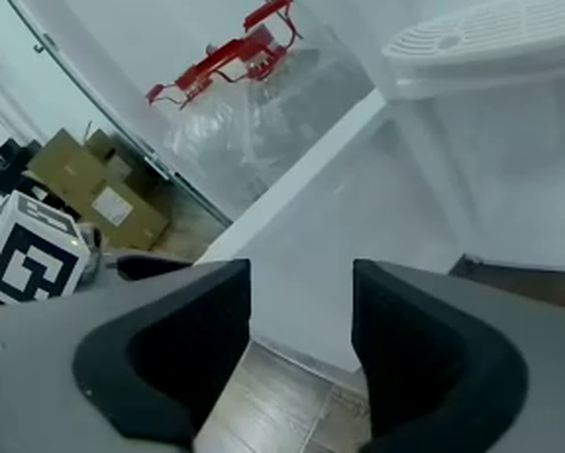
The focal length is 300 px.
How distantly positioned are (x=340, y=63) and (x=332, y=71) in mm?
17

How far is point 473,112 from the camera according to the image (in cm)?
25.8

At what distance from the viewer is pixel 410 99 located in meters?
0.27

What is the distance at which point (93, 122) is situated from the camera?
5.923 feet

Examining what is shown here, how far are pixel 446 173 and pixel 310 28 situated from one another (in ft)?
0.97

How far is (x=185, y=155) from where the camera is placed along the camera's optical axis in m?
0.67

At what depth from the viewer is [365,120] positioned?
0.929ft

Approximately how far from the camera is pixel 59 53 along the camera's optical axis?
1.709ft

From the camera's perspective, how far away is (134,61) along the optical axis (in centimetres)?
61.0

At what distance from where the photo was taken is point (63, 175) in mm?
1120

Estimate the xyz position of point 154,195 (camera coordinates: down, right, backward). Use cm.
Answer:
(-16.8, -82.6, -187.1)

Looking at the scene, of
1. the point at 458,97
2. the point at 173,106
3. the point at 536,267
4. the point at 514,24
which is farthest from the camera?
the point at 173,106

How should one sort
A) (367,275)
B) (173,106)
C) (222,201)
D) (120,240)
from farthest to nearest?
(120,240) > (222,201) > (173,106) > (367,275)

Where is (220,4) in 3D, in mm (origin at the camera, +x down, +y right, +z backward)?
(-470, -149, -519)

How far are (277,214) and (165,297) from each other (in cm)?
22.0

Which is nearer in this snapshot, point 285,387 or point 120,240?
point 285,387

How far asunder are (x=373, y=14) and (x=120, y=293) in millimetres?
260

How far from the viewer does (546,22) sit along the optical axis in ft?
0.37

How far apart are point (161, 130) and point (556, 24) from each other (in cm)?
77.1

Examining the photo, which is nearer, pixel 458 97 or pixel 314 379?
pixel 458 97

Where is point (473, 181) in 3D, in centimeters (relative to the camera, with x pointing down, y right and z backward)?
(-4.4, 24.6, -34.2)

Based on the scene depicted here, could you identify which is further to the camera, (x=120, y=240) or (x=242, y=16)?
(x=120, y=240)

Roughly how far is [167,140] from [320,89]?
1.608 ft
